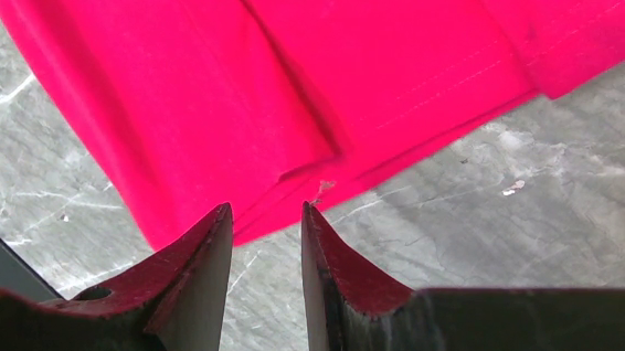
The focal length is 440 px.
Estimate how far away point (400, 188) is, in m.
0.188
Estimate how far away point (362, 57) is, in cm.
17.0
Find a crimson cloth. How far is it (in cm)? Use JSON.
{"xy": [263, 55], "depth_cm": 18.2}
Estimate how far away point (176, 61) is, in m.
0.204
